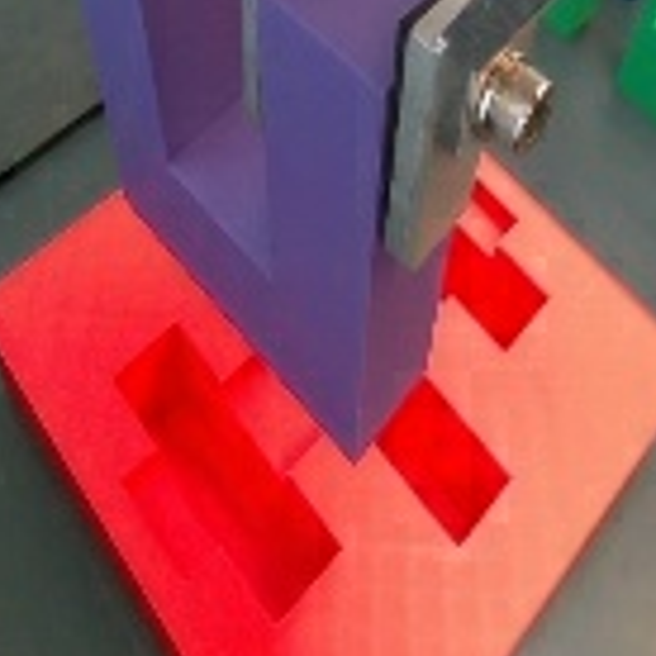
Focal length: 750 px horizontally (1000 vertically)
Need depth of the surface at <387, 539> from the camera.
From the lens, the surface at <387, 539> is about 0.291m away.
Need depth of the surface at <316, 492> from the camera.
From the lens, the surface at <316, 492> is about 0.297m away.
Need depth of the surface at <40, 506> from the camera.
From the lens, the surface at <40, 506> is about 0.339m away.
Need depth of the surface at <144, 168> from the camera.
From the lens, the surface at <144, 168> is about 0.207m away.
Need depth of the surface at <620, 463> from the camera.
From the lens, the surface at <620, 463> is about 0.313m away.
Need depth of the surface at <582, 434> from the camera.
From the lens, the surface at <582, 434> is about 0.317m away.
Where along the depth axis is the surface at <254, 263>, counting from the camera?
In camera coordinates, the surface at <254, 263> has a depth of 0.182m.
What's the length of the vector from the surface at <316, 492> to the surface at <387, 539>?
The surface at <316, 492> and the surface at <387, 539> are 0.031m apart.
